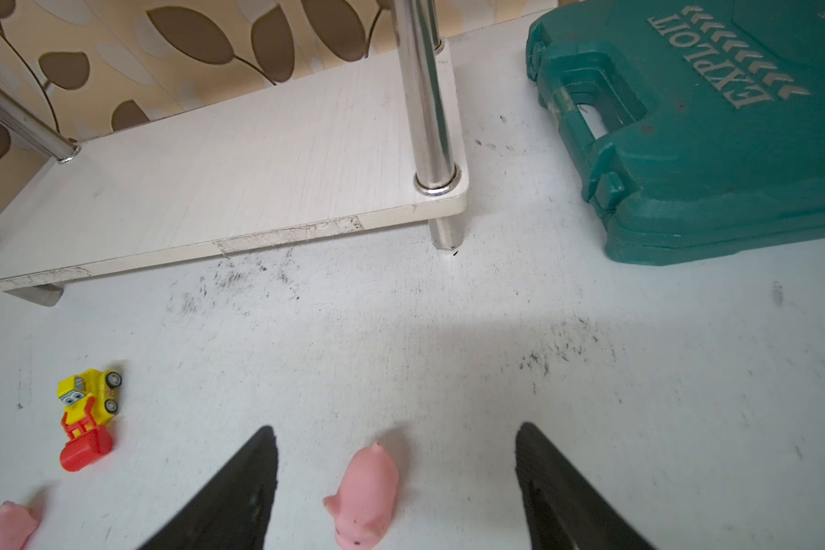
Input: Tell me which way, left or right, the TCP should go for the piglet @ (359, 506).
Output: left
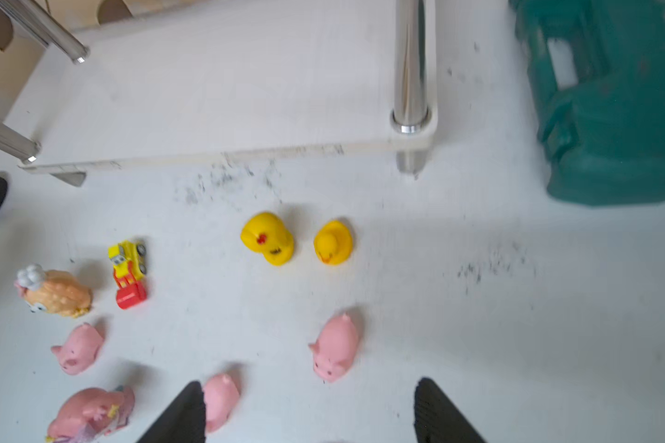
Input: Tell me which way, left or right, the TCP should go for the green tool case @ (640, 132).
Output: right
